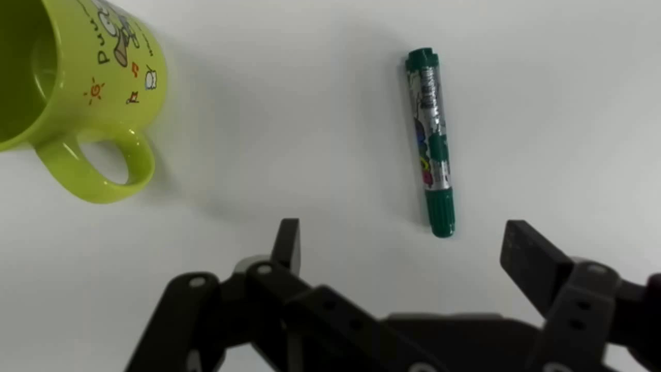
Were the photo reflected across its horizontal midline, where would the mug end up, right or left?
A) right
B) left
B
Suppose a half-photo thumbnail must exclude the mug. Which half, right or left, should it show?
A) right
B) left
A
